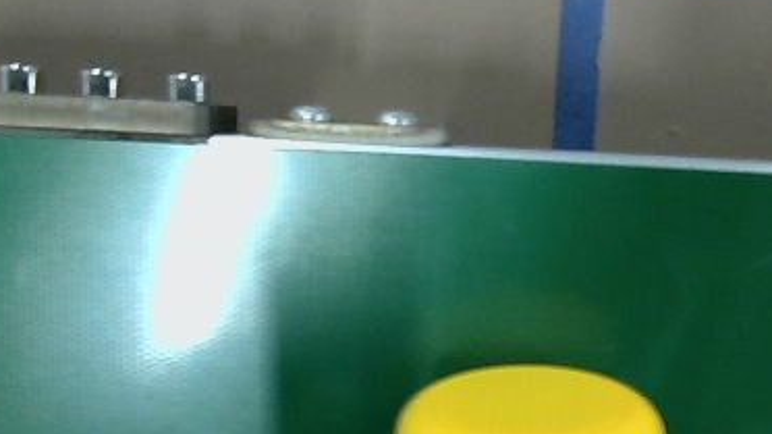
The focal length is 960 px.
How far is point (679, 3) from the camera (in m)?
0.224
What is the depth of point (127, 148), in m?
0.159
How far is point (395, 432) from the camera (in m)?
0.165
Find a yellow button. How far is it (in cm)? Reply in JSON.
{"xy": [511, 432], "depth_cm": 14.3}
